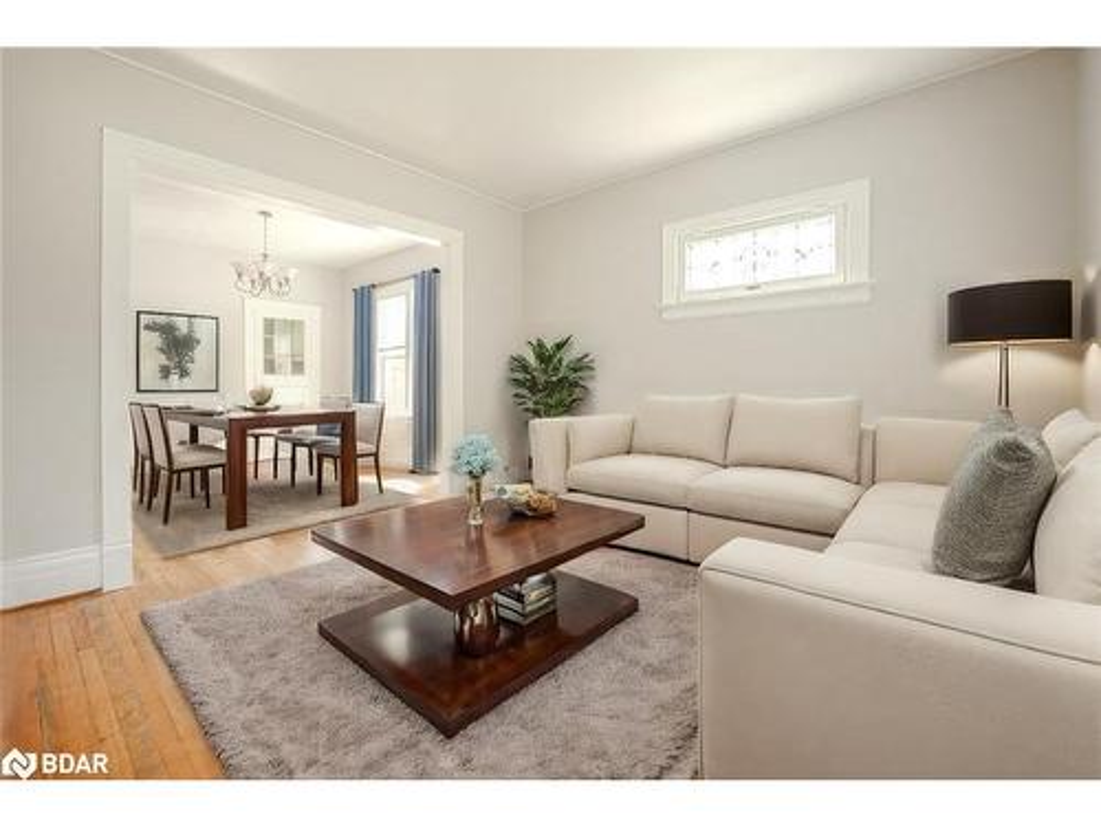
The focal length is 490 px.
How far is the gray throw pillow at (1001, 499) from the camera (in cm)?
95.2
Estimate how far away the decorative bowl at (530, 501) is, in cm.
194.1
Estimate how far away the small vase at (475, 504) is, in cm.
185.0
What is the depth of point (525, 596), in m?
1.765
